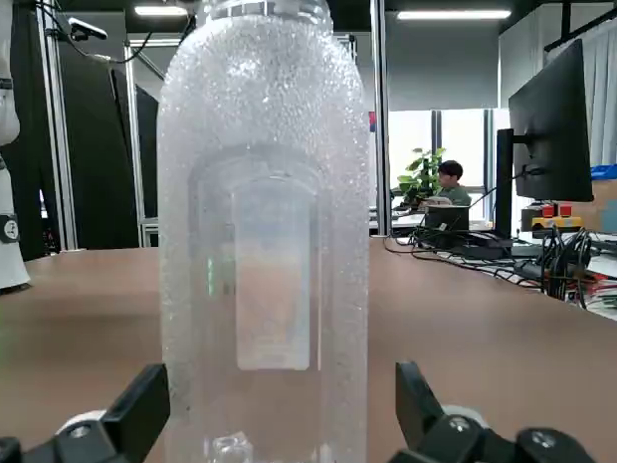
[request] Tell me how far it is between the spot at 210,176 and the spot at 52,273.
[A] 1031 mm
[B] 8384 mm
[C] 2073 mm
[D] 4169 mm
[reply] A
[request] Guess how far the spot at 209,385 is from the lens.
[A] 309 mm
[B] 146 mm
[C] 100 mm
[D] 212 mm
[reply] B
[request] distance from camera to the spot at 192,219?
[A] 245 mm
[B] 138 mm
[reply] B
[request] Which one's nearer, the spot at 322,131 or the spot at 514,145?
[A] the spot at 514,145
[B] the spot at 322,131
[reply] B
